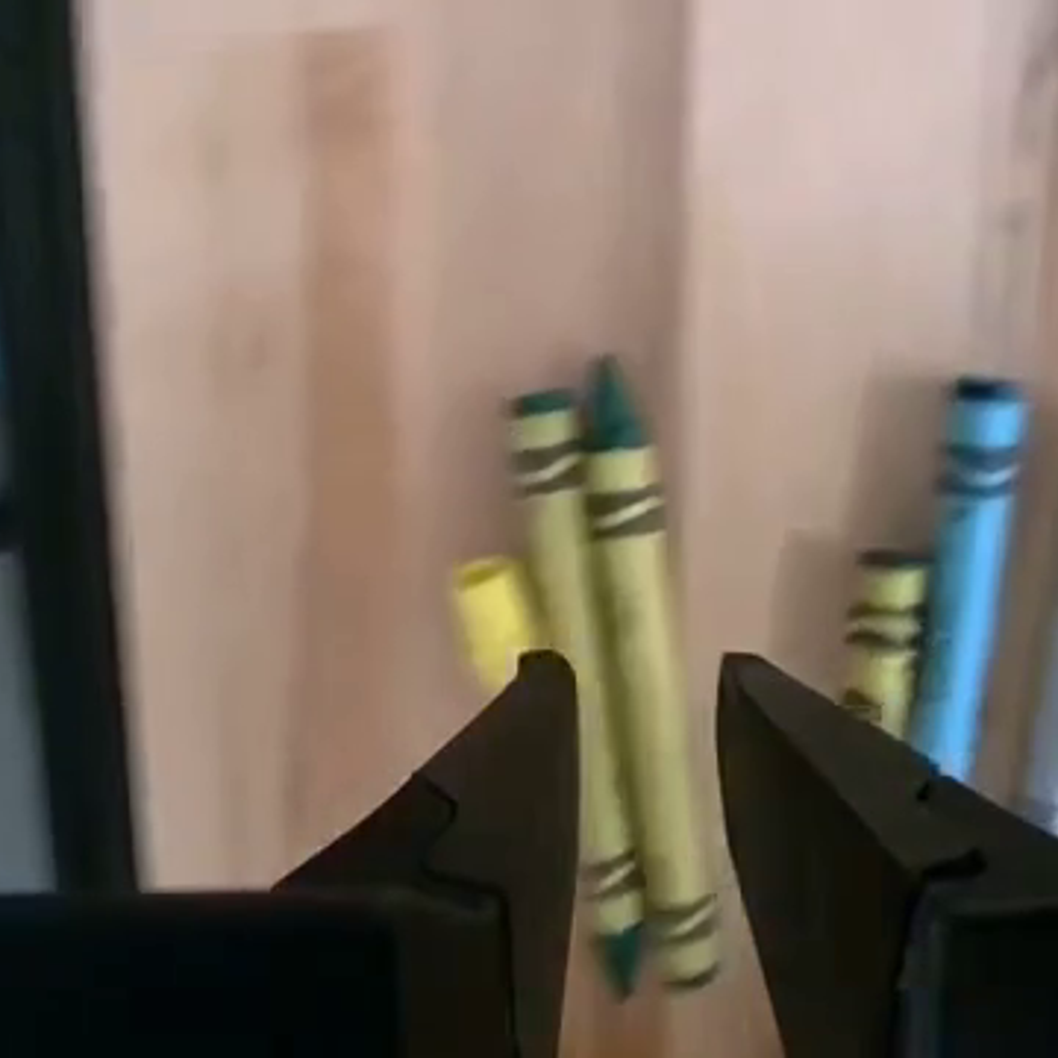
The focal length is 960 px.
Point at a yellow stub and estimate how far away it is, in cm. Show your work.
Pixel: (489, 621)
Opposite edges: (461, 633), (530, 610)
Span in pixels = sqrt((530 - 461)**2 + (633 - 610)**2) = 73 px
Physical span ~ 1.1 cm
Distance from the camera = focal length * physical span / span in pixels = 960 * 1.1 / 73 = 14.5 cm
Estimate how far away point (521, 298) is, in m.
0.134
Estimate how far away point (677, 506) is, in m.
0.133
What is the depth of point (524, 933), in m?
0.060
